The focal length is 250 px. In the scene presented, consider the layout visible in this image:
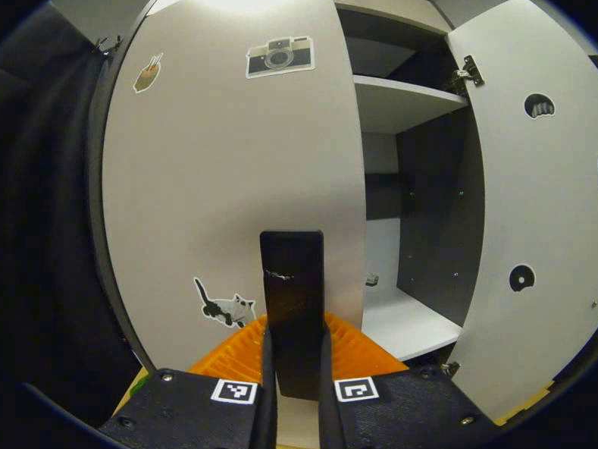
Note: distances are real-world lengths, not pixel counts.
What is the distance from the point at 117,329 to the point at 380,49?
582 mm

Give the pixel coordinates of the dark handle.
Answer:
(292, 274)

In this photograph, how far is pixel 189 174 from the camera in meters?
0.134

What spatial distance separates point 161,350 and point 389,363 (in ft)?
0.603

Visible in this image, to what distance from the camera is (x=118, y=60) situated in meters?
0.107

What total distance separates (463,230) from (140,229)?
0.244 meters

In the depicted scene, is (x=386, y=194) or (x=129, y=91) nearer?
(x=129, y=91)

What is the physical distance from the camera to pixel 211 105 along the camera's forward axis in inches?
5.00

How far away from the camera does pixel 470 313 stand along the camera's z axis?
0.487 ft

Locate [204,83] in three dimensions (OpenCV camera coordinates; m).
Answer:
(-0.062, -0.103, 0.124)

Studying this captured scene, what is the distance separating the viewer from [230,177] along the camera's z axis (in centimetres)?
13.5

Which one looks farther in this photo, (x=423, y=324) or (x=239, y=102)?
(x=423, y=324)

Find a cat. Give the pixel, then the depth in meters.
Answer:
(225, 306), 0.155 meters

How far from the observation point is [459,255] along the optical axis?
0.567 feet

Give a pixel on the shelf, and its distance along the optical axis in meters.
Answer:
[400,98], 0.141 meters

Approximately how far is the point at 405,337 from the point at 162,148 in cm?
24.8

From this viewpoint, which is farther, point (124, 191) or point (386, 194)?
point (386, 194)

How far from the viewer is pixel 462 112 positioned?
0.140 m

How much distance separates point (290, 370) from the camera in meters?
0.119

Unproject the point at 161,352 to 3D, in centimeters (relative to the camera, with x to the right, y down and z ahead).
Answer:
(-11.9, 13.0, 15.9)
